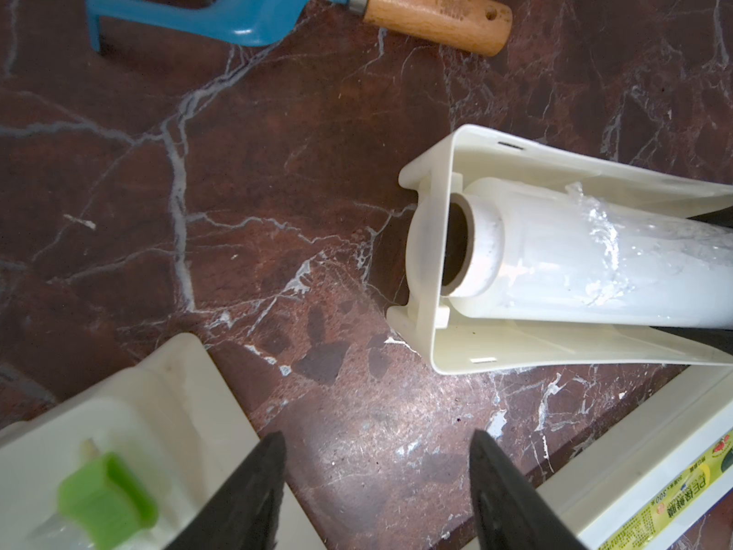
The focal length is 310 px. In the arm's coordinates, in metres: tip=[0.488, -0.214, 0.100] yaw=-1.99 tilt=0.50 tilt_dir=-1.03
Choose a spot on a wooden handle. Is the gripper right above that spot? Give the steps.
Wooden handle: pixel (470, 25)
Where the gripper would land: (332, 357)
Error right in the image: about 0.069 m
Error up in the image: about 0.164 m
Image right, in the arm's axes = (cos(yaw), sin(yaw)) = (cos(-1.99), sin(-1.99)) = (-0.407, -0.913)
Image up, in the arm's axes = (-sin(yaw), cos(yaw)) = (0.913, -0.407)
Move = error right * image right + error up * image up = 0.069 * (-0.407, -0.913) + 0.164 * (0.913, -0.407) = (0.122, -0.130) m
Goal = tip + move = (0.488, -0.214) + (0.122, -0.130) = (0.610, -0.344) m
Distance to move = sqrt(0.122^2 + (-0.130)^2) = 0.178 m
Lined up (within 0.02 m)? 0.178 >= 0.02, so no
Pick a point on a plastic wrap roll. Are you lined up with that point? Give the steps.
Plastic wrap roll: pixel (549, 255)
Where the gripper would land: (332, 357)
Error right in the image: about 0.074 m
Error up in the image: about 0.055 m
Image right, in the arm's axes = (cos(yaw), sin(yaw)) = (cos(-1.99), sin(-1.99)) = (-0.407, -0.913)
Image up, in the arm's axes = (-sin(yaw), cos(yaw)) = (0.913, -0.407)
Move = error right * image right + error up * image up = 0.074 * (-0.407, -0.913) + 0.055 * (0.913, -0.407) = (0.020, -0.090) m
Goal = tip + move = (0.488, -0.214) + (0.020, -0.090) = (0.508, -0.304) m
Distance to move = sqrt(0.020^2 + (-0.090)^2) = 0.092 m
Lined up (within 0.02 m)? 0.092 >= 0.02, so no
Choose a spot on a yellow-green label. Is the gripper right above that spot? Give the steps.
Yellow-green label: pixel (684, 489)
Where the gripper would land: (332, 357)
Error right in the image: about 0.257 m
Error up in the image: about -0.111 m
Image right, in the arm's axes = (cos(yaw), sin(yaw)) = (cos(-1.99), sin(-1.99)) = (-0.407, -0.913)
Image up, in the arm's axes = (-sin(yaw), cos(yaw)) = (0.913, -0.407)
Move = error right * image right + error up * image up = 0.257 * (-0.407, -0.913) + (-0.111) * (0.913, -0.407) = (-0.206, -0.189) m
Goal = tip + move = (0.488, -0.214) + (-0.206, -0.189) = (0.282, -0.403) m
Distance to move = sqrt((-0.206)^2 + (-0.189)^2) = 0.280 m
Lined up (within 0.02 m)? 0.280 >= 0.02, so no
